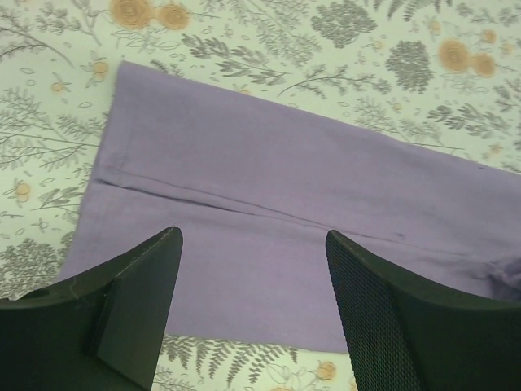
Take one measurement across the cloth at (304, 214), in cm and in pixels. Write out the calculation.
Actual span ≈ 23.0 cm
Edge pixels: (268, 342), (331, 119)
Span in the image = √((331 − 268)² + (342 − 119)²) = 232 px
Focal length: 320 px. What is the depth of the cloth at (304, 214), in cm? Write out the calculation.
Distance from the camera = focal length × actual span / span in the image = 320 × 23.0 / 232 = 31.7 cm
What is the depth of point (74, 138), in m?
0.289
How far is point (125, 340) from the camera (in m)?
0.089
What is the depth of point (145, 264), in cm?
10.3
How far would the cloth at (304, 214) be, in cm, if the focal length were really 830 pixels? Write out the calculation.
Distance from the camera = focal length × actual span / span in the image = 830 × 23.0 / 232 = 82.3 cm
